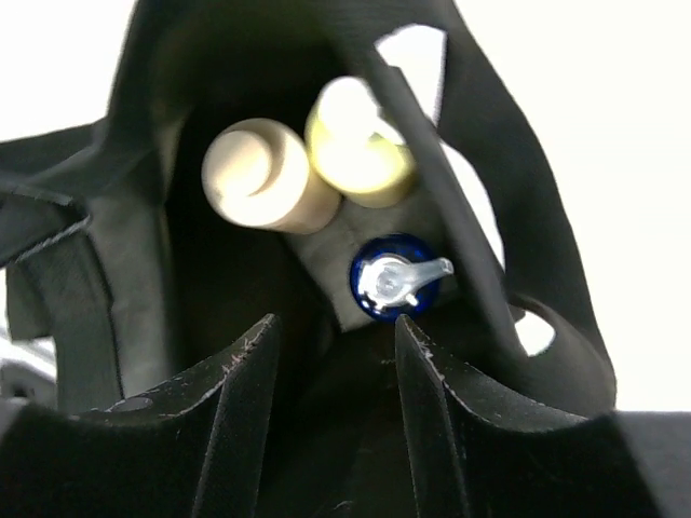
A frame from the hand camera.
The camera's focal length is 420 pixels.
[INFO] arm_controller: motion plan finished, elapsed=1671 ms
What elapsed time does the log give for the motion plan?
The log gives an elapsed time of 1671 ms.
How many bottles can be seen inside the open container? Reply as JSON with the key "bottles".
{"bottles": 3}
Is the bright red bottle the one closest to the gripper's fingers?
The bottle closest to the gripper's fingers is deep blue, not red.
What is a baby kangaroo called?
A joey
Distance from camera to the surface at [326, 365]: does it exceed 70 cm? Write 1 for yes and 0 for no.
0
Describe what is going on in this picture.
A gripper with two dark fingers is pointing down into an open black fabric bag. Inside are a beige bottle, a pale yellow bottle and a blue bottle with a pale pump top. The surface around the bag is bright white.
